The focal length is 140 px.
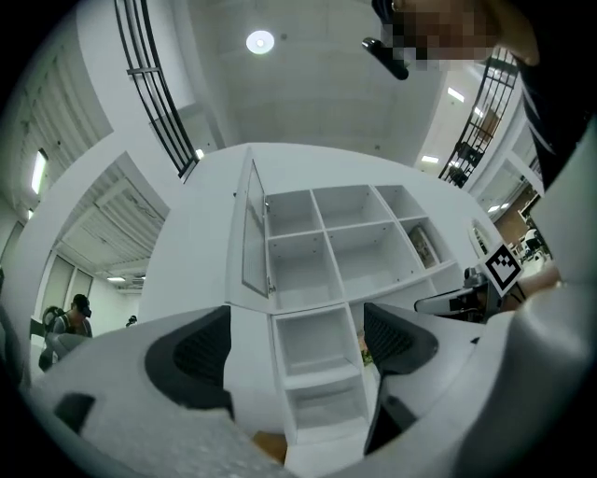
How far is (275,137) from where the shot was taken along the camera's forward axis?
3984 millimetres

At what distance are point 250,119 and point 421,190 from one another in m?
4.638

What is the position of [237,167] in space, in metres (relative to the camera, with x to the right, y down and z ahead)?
(-0.756, -0.872, 1.546)

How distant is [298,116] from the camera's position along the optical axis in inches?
138.71

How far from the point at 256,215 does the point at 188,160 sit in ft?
7.753

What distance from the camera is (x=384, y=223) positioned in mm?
683

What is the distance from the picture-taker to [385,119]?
3339mm

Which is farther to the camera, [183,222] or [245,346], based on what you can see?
[183,222]

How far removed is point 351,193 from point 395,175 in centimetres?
100.5

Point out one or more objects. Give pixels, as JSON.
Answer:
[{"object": "white shelf cabinet", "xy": [335, 244]}]

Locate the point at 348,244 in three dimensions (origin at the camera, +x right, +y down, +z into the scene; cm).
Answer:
(29.3, 3.4, 80.6)

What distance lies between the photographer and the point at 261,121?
349.4 cm

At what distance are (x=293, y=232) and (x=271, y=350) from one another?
690 mm

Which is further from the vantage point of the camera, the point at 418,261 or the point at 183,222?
the point at 183,222

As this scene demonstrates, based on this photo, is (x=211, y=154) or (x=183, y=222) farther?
(x=211, y=154)

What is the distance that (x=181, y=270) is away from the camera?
826mm

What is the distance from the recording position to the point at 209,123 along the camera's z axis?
94.11 inches

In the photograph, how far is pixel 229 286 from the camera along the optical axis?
228 mm
